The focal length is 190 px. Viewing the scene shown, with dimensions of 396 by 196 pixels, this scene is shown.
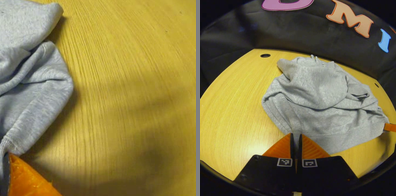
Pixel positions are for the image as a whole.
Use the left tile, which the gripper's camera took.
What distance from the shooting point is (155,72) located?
0.25m

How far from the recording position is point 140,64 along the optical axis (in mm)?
256

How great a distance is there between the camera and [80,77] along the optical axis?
0.772 feet

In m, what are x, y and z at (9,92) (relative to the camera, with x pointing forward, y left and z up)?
(0.193, 0.099, 0.006)

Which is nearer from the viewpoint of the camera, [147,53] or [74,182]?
[74,182]

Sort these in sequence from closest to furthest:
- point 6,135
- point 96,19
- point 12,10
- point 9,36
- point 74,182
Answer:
point 6,135 < point 74,182 < point 9,36 < point 12,10 < point 96,19

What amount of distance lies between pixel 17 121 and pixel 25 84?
0.07m

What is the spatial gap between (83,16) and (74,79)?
151 millimetres

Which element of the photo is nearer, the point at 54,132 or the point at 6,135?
the point at 6,135

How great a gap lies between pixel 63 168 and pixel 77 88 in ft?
0.34

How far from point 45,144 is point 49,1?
1.029ft

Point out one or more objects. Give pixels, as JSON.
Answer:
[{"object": "wooden table", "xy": [165, 100]}]

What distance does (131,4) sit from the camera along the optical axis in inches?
13.36

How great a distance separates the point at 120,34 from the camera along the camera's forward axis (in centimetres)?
28.5

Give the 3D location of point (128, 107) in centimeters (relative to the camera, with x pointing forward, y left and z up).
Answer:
(22.0, -3.6, -1.2)

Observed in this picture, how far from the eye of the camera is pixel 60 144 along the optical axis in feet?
0.62

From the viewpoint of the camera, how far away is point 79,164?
18.1 centimetres

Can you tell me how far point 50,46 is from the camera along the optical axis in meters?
0.23
